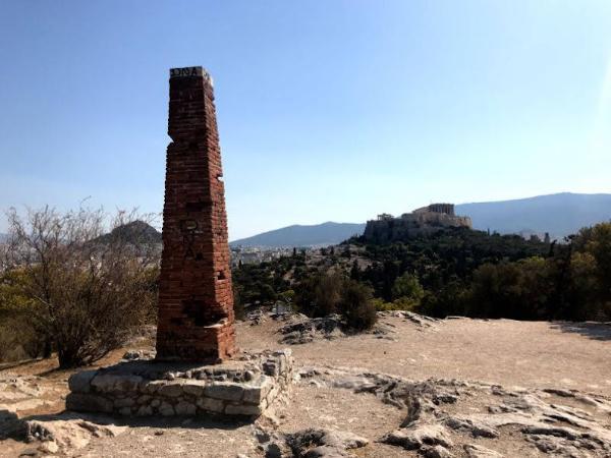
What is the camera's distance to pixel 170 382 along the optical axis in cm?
644

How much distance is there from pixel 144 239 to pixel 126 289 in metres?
2.58

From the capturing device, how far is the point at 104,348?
12148 mm

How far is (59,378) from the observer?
32.9 ft

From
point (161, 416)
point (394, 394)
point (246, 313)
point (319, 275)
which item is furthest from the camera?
point (319, 275)

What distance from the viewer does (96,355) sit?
1201cm

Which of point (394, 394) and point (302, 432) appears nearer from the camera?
point (302, 432)

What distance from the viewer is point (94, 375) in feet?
22.2

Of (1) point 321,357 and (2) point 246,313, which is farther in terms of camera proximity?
(2) point 246,313

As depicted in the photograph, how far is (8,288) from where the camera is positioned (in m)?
16.3

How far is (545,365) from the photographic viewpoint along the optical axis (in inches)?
486

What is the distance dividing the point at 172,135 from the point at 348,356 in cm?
904

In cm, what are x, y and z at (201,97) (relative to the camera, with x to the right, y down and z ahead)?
(-165, -209, 731)

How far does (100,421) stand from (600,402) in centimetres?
797

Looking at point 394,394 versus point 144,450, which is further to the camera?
point 394,394

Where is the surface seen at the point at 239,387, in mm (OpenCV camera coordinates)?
(-878, 2117, 6176)

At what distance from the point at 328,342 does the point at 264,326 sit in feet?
12.9

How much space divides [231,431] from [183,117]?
4686 millimetres

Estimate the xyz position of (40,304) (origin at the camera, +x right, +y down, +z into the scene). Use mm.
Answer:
(-7268, 2079, 12656)

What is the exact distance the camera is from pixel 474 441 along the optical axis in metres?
5.67

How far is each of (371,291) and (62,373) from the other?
12210mm

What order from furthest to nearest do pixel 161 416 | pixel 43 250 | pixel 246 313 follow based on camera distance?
pixel 246 313, pixel 43 250, pixel 161 416

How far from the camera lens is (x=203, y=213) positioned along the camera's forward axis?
23.7ft
